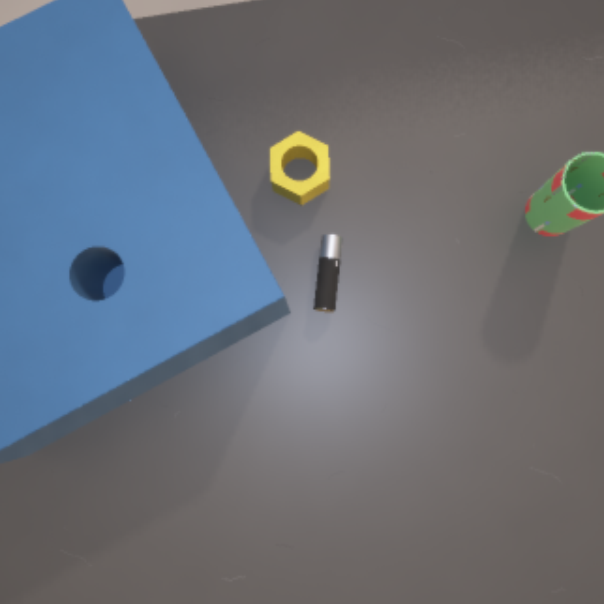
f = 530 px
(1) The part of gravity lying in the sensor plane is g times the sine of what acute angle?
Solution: 8°
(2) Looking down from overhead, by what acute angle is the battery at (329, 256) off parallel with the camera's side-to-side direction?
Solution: 84°
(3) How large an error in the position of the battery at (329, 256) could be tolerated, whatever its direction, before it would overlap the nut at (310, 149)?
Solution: 2.7 cm
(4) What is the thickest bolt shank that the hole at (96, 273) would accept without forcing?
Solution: 2.9 cm
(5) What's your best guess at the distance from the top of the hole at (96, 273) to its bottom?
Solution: 4.5 cm
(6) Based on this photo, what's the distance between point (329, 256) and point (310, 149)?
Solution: 7.2 cm
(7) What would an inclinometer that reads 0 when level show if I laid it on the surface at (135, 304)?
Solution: 0°
